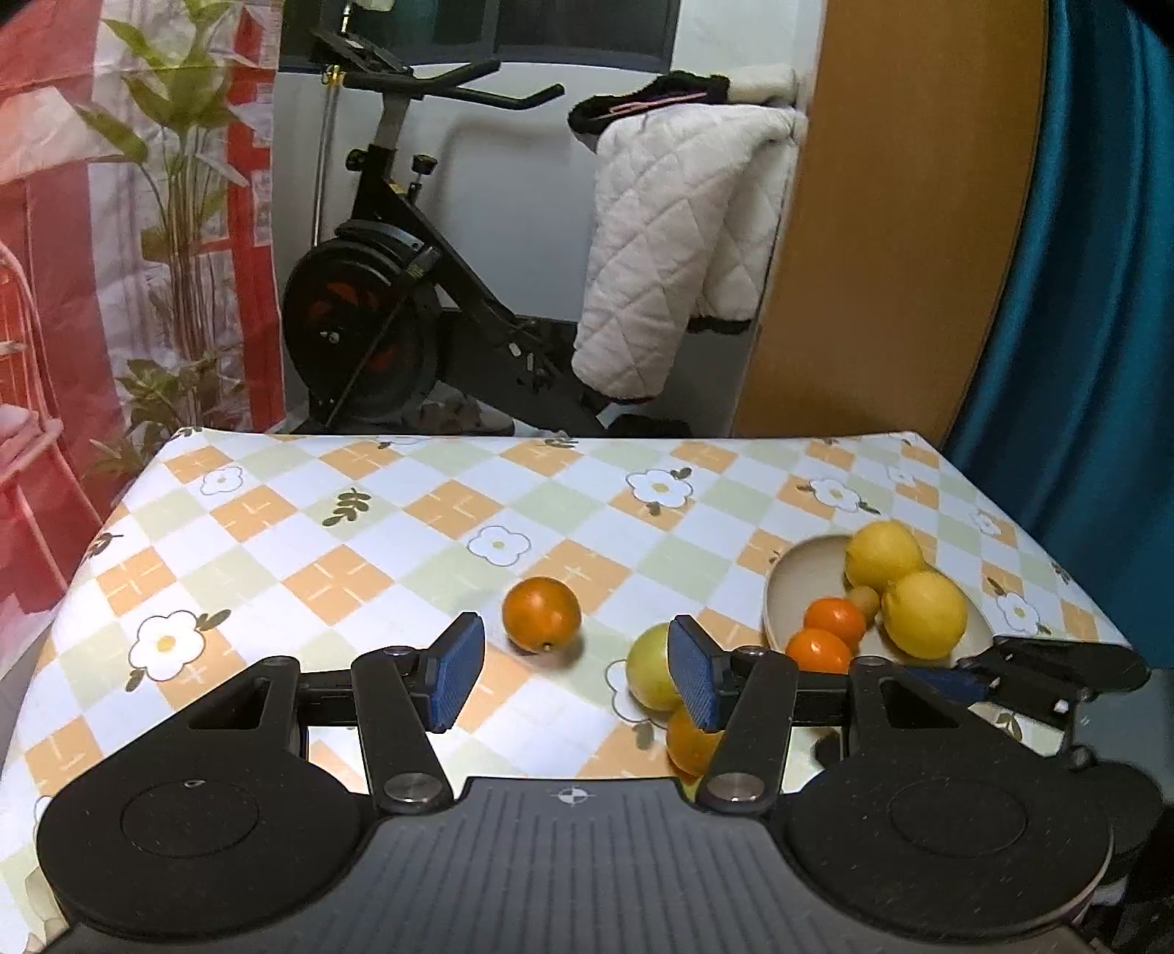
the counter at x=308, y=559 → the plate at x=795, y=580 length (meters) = 0.336
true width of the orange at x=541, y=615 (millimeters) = 43
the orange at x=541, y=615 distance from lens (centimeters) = 28.6
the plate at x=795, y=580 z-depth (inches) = 14.3
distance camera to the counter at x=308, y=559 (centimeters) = 33.7
